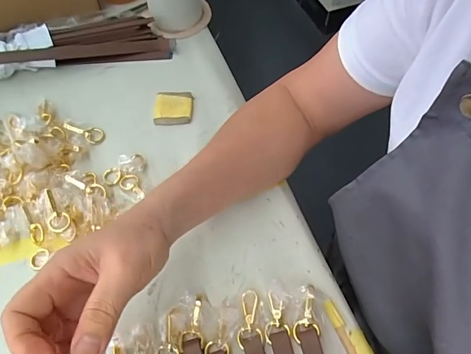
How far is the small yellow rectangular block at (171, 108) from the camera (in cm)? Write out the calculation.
Opposite edges: (153, 108), (193, 108)
Real span ~ 5.1 cm
Apparent span = 193 - 153 = 40 px
Focal length ~ 370 px
Distance = focal length * real span / apparent span = 370 * 5.1 / 40 = 47.2 cm
